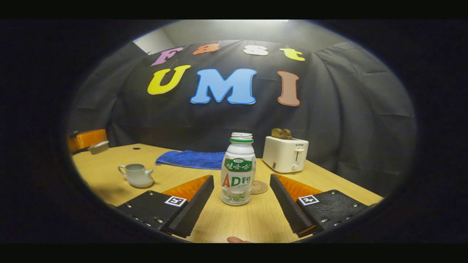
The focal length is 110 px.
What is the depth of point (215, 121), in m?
0.57
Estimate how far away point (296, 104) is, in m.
0.53
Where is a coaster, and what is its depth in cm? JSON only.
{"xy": [260, 187], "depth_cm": 28.0}
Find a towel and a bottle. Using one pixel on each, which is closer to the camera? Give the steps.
Towel: at (189, 159), depth ≈ 41.1 cm
Bottle: at (239, 161), depth ≈ 17.2 cm
Depths: 17.2 < 41.1
Answer: bottle
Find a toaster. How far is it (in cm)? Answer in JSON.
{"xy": [285, 152], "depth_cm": 36.4}
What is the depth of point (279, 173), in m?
0.38
